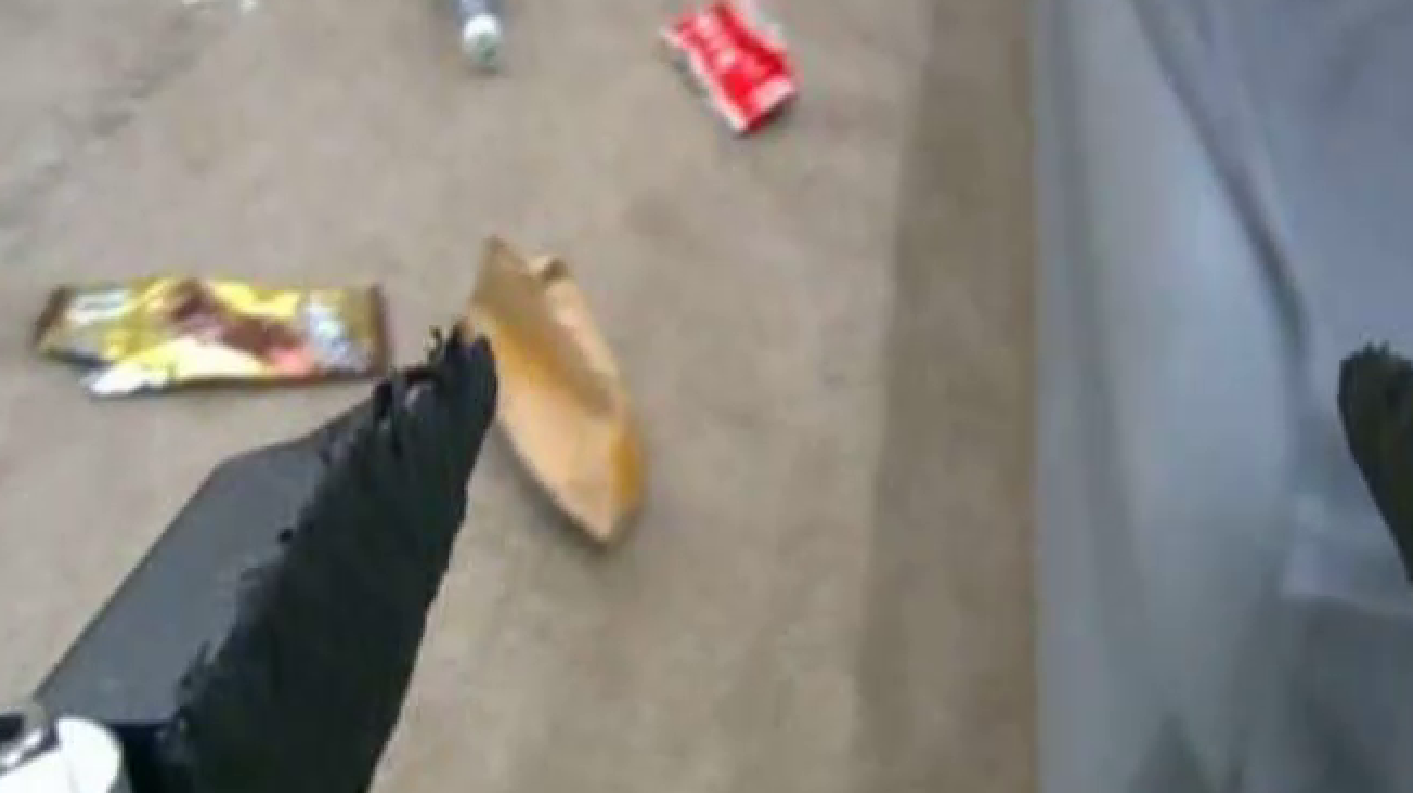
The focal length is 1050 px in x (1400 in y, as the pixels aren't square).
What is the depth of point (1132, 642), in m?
0.444
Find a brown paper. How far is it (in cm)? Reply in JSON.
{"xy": [568, 423], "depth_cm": 65.0}
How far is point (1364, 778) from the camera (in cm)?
31.7
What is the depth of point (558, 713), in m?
0.560
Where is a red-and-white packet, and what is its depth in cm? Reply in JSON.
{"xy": [727, 44], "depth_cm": 106.0}
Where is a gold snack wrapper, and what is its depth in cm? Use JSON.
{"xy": [178, 330], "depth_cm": 65.6}
